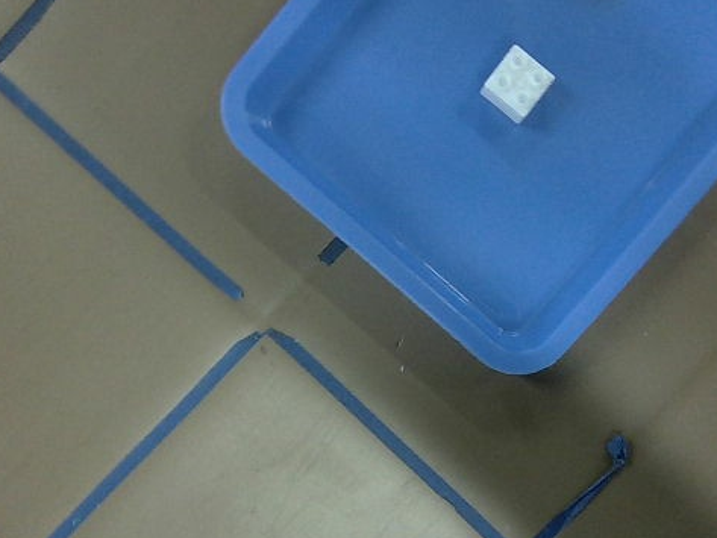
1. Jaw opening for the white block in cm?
3.4 cm
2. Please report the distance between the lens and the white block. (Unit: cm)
45.9 cm
